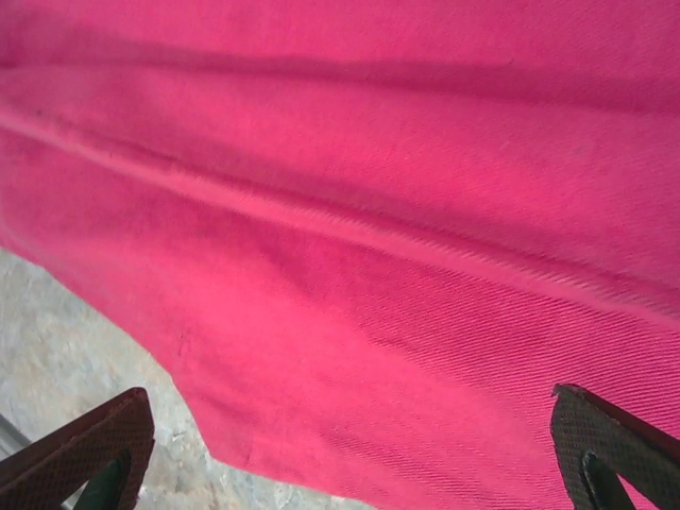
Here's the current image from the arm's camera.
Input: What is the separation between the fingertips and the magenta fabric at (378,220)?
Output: 0.084 metres
